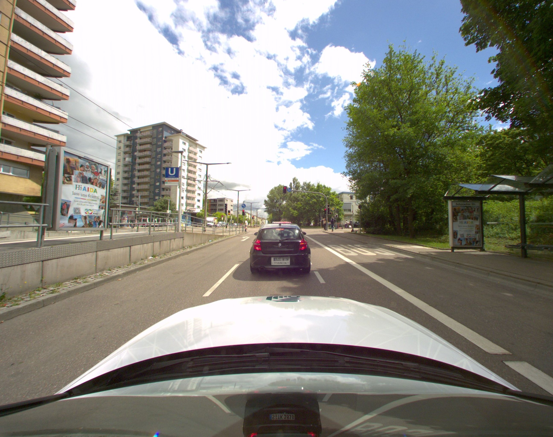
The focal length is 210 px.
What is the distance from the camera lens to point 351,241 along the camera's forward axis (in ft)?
48.5

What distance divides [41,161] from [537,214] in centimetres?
4137

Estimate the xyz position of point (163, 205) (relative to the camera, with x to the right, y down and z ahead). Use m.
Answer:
(-34.07, -3.46, 60.29)

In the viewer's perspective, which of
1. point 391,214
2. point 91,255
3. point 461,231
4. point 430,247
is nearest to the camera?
point 91,255

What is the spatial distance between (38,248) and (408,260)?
408 inches

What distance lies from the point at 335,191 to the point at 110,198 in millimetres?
55883

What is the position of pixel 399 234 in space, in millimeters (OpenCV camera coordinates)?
(10922, 1549, 18984)

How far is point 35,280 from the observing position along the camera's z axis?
4085 mm

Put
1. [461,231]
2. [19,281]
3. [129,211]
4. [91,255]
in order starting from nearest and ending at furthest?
[19,281] → [91,255] → [129,211] → [461,231]

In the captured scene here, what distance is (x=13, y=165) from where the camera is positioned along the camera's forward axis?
2066 centimetres

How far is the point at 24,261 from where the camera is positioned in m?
3.90

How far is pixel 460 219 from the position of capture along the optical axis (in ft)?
29.6

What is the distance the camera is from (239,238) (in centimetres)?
1827

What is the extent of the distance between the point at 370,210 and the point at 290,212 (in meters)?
50.1

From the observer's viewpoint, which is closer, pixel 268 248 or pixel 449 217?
pixel 268 248

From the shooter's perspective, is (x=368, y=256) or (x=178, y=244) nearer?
(x=368, y=256)

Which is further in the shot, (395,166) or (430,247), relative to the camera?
(395,166)

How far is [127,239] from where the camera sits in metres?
6.51

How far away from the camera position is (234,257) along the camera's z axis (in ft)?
27.7

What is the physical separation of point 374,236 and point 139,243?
15.9 metres

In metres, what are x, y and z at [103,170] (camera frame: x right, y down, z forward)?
(-4.89, -1.28, 5.71)

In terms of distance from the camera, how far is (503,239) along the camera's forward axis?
11.4 meters

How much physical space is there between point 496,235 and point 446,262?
9070 mm
